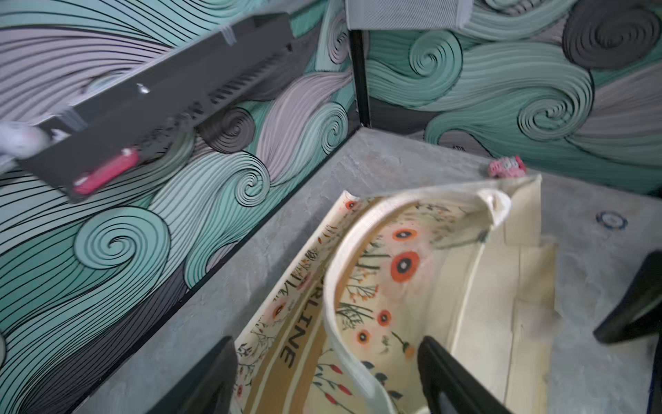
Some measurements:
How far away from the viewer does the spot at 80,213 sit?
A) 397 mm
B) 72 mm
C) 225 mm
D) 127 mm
A

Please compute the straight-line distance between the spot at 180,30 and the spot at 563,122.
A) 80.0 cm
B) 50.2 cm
A

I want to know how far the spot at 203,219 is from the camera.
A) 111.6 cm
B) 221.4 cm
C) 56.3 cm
C

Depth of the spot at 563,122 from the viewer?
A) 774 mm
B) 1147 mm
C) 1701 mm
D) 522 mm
D

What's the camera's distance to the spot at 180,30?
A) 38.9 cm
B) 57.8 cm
A

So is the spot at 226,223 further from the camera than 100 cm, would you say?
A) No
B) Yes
A

